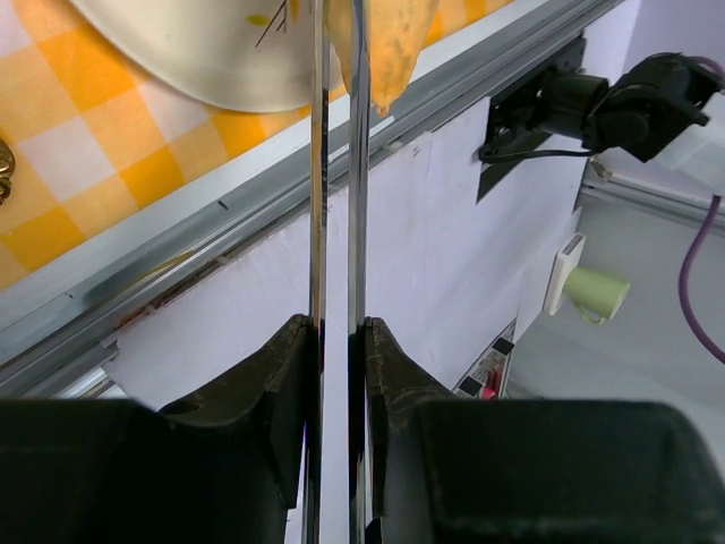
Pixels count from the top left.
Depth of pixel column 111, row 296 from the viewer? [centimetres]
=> approx. 22.7 centimetres
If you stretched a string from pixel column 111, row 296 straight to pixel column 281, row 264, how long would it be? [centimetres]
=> approx. 10.7 centimetres
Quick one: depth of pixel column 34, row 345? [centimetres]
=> approx. 21.3 centimetres
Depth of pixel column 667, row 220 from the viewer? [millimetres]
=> approx. 718 millimetres
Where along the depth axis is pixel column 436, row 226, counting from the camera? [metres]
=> approx. 0.444 metres
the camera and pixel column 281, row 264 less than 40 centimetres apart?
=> yes
